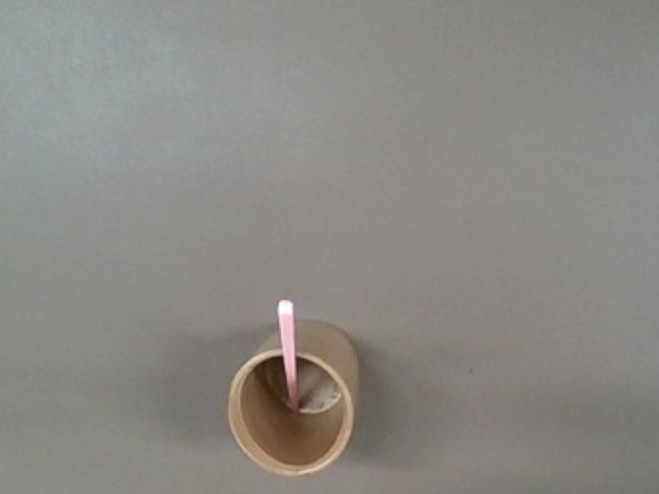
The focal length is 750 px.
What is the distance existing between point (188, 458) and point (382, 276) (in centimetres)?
21.7

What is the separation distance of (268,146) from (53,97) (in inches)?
6.58

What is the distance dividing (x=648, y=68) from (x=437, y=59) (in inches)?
6.10

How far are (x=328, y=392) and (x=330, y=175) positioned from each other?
16.6cm

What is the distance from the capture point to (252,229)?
1.918 feet

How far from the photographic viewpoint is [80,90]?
23.08 inches

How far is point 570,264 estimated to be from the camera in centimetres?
56.9

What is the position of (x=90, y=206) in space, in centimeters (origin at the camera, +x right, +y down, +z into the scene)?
(-18.4, -3.0, 59.2)

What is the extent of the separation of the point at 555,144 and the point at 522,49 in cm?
7.3

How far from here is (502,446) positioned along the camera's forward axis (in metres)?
0.582

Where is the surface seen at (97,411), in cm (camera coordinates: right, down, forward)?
(-18.8, 13.4, 60.4)

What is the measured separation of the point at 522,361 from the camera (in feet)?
1.891

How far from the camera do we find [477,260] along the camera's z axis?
1.882 ft

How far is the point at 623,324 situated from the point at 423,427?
175 millimetres

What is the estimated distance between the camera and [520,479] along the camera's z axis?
583 mm

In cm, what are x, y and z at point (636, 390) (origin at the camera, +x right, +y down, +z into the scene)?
(24.2, 11.2, 57.2)

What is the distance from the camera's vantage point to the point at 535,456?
1.906 ft

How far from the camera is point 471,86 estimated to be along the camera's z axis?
566 millimetres
